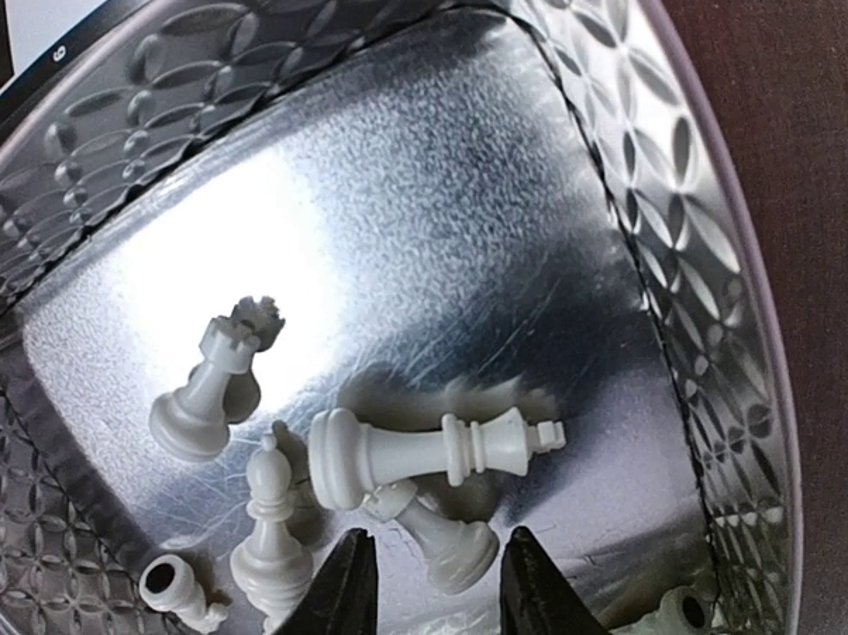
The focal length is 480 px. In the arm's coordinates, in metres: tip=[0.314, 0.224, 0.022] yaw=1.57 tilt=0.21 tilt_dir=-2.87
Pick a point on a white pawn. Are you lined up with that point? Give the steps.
White pawn: pixel (458, 549)
Where the gripper would land: (437, 549)
Offset right in the picture ≈ 0.004 m
Offset up in the picture ≈ 0.002 m
Picture right, in the arm's axes = (cos(yaw), sin(yaw)) = (cos(1.57), sin(1.57)) = (0.001, 1.000)
Picture up, in the arm's axes = (-sin(yaw), cos(yaw)) = (-1.000, 0.001)
Move = offset right × picture right + offset up × picture up = 0.004 × (0.001, 1.000) + 0.002 × (-1.000, 0.001) = (-0.002, 0.004) m
Target = tip + move = (0.314, 0.224) + (-0.002, 0.004) = (0.312, 0.228) m
Distance to move = √((-0.002)² + 0.004²) = 0.004 m
Lined up (within 0.02 m)? 0.004 < 0.02, so yes
